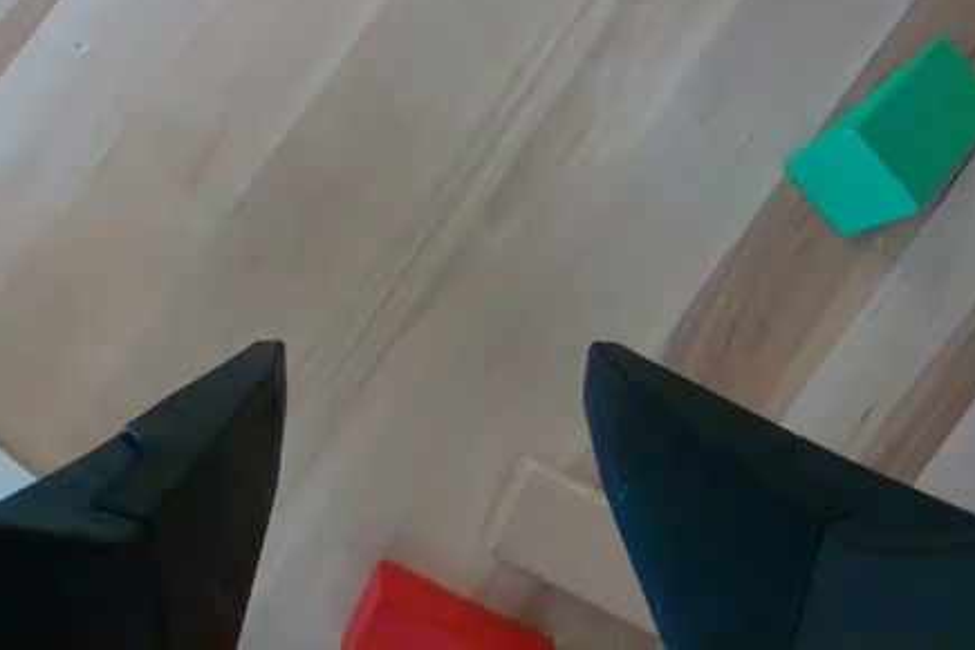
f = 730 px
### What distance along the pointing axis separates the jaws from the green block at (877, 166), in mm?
The remaining forward travel before the fingers are even with the green block at (877, 166) is 106 mm.

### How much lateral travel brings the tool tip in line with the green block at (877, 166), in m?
The lateral move that lines the hand up with the green block at (877, 166) is 0.131 m right.

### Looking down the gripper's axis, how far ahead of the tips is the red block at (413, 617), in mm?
Looking down the gripper's axis, the fingertips are behind the red block at (413, 617) by 63 mm.

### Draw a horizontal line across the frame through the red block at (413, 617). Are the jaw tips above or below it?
In the frame, the jaw tips are above the red block at (413, 617).

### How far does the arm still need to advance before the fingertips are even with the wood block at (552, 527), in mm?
Counting only the direction the gripper points, the wood block at (552, 527) is ahead of the jaw tips by 88 mm.

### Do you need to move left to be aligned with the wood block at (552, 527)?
No

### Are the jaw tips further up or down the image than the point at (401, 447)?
The jaw tips are further up in the image.

